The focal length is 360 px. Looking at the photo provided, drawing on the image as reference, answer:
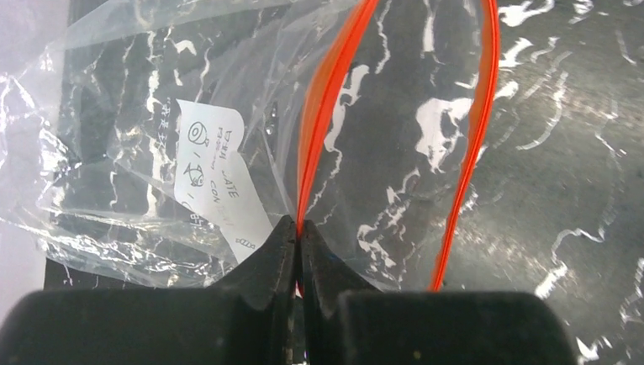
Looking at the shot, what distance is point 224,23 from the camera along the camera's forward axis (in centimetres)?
21.3

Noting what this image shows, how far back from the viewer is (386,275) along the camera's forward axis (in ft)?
0.75

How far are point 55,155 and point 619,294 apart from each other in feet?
1.24

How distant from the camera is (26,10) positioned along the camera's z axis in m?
0.25

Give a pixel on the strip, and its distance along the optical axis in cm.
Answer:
[474,145], 19.4 cm

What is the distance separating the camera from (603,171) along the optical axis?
0.593 ft

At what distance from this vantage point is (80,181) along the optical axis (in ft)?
0.90

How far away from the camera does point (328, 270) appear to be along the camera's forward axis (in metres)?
0.09

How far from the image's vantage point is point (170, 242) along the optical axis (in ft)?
0.88

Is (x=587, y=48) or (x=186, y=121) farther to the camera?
(x=186, y=121)

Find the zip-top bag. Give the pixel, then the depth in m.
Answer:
[139,145], 0.252 m

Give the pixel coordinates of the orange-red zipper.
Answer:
[336, 86]

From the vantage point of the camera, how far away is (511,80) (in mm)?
181

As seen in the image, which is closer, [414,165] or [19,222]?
[414,165]

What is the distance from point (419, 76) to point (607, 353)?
0.18 metres

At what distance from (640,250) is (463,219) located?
82 millimetres

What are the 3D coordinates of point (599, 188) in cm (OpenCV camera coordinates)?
(13.6, 0.3, 18.3)

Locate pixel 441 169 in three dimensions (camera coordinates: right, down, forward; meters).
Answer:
(0.065, -0.007, 0.201)

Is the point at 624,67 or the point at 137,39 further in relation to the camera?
the point at 137,39

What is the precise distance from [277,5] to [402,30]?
0.233ft
